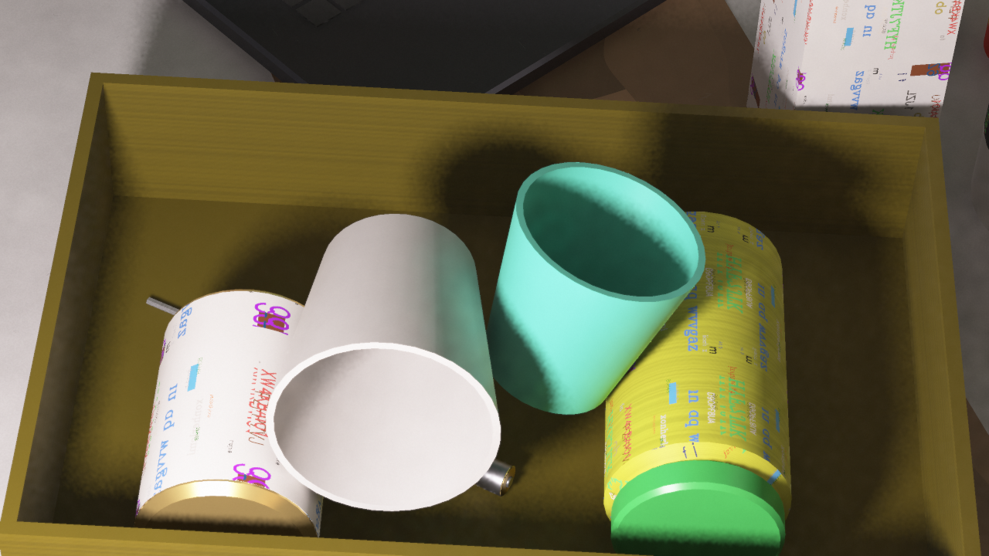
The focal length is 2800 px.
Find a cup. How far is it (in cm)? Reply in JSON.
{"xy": [572, 320], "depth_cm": 110.3}
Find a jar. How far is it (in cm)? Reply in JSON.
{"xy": [707, 413], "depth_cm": 112.6}
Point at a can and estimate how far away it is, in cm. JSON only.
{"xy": [222, 422], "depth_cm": 111.7}
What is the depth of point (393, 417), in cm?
115.1
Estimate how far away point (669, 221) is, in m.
1.15
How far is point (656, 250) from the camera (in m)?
1.15
